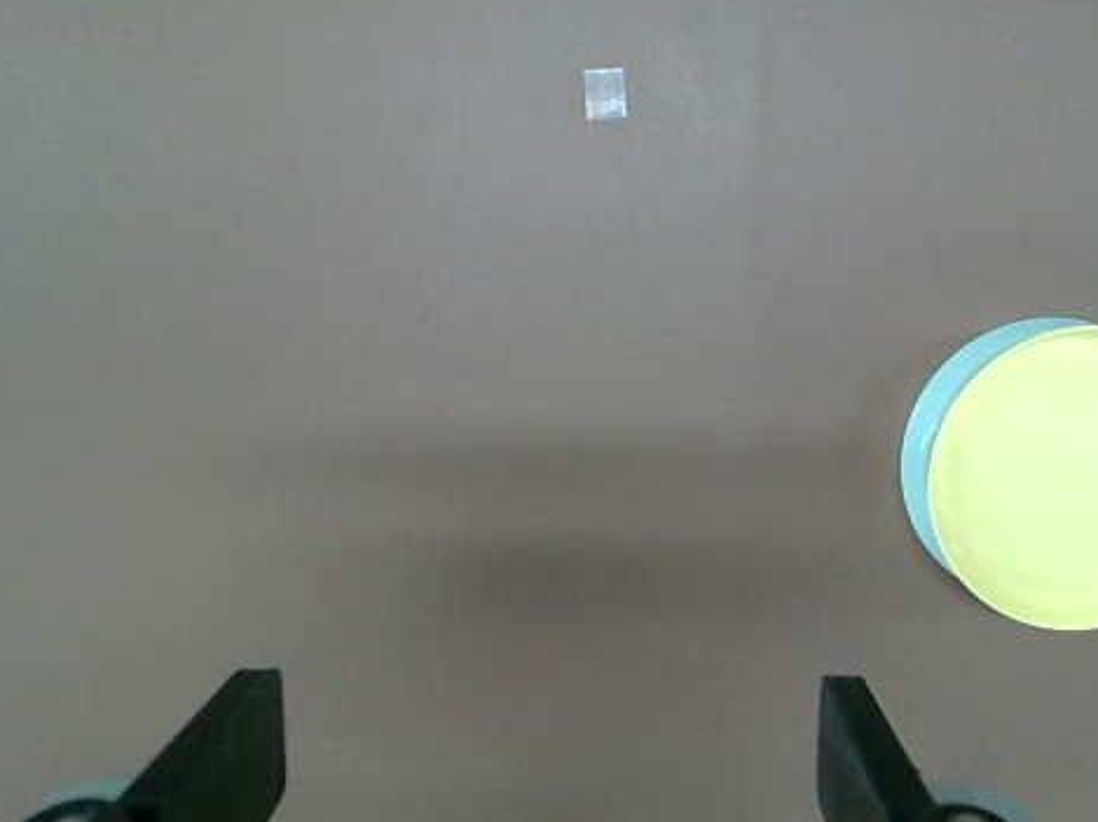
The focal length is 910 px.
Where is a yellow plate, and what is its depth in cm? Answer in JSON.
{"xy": [1085, 460], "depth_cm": 53.2}
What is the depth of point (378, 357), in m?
0.562
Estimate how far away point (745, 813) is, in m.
0.600
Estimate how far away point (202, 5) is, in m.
0.533
